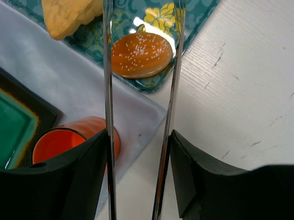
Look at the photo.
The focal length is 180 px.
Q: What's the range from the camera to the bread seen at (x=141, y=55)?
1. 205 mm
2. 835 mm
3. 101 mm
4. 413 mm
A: 1.
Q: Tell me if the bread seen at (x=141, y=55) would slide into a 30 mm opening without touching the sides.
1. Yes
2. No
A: 2.
